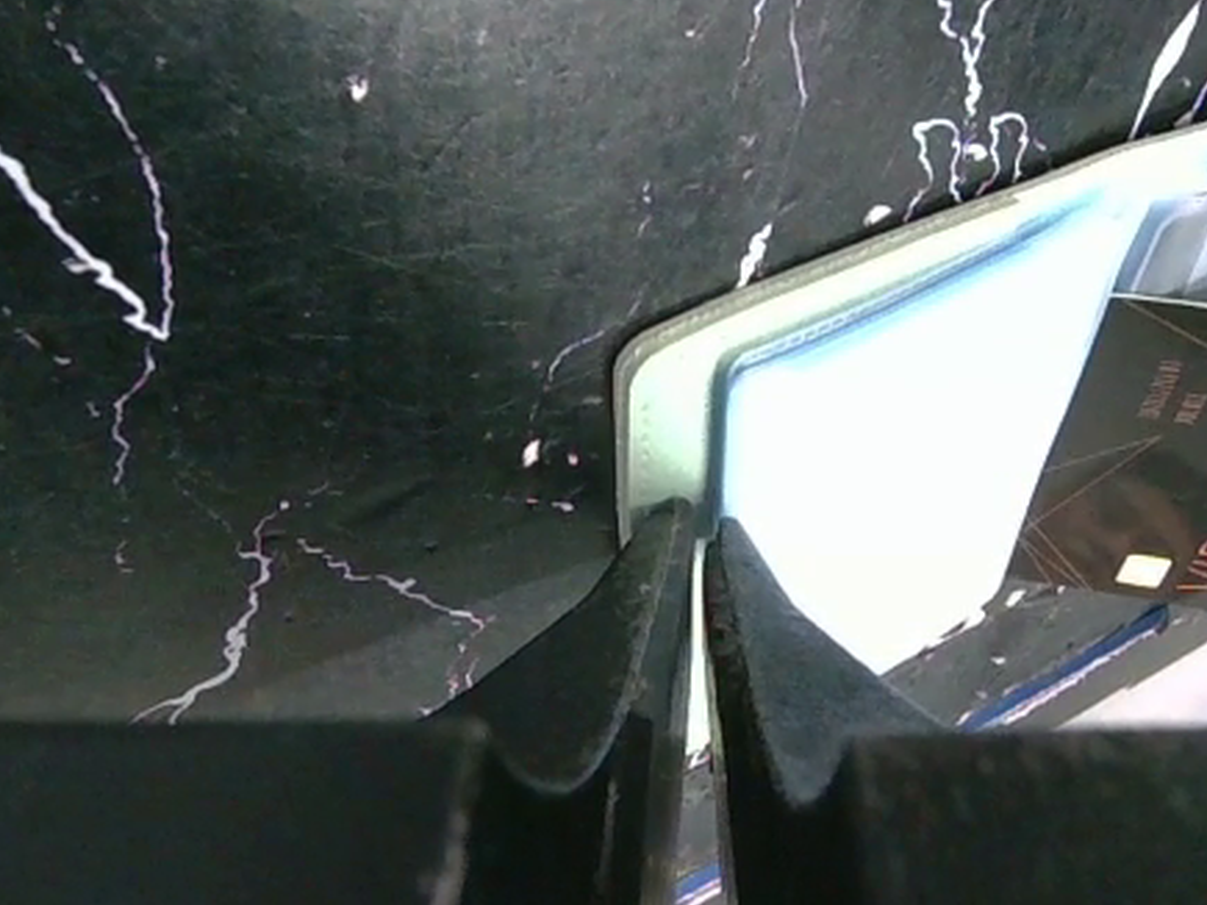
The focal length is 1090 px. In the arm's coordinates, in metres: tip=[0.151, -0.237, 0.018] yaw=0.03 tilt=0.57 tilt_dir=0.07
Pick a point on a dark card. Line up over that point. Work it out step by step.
Dark card: pixel (1155, 503)
Where the gripper would land: (678, 503)
Offset right in the picture: about 0.088 m
Offset up in the picture: about -0.040 m
Picture right, in the arm's axes = (cos(yaw), sin(yaw)) = (cos(0.03), sin(0.03)) = (1.000, 0.030)
Picture up, in the arm's axes = (-sin(yaw), cos(yaw)) = (-0.030, 1.000)
Move = offset right * picture right + offset up * picture up = 0.088 * (1.000, 0.030) + (-0.040) * (-0.030, 1.000) = (0.089, -0.037) m
New position = tip + move = (0.151, -0.237) + (0.089, -0.037) = (0.240, -0.274) m
Distance to move = sqrt(0.089^2 + (-0.037)^2) = 0.096 m
Lined up to begin with (within 0.02 m)? 0.096 >= 0.02, so no
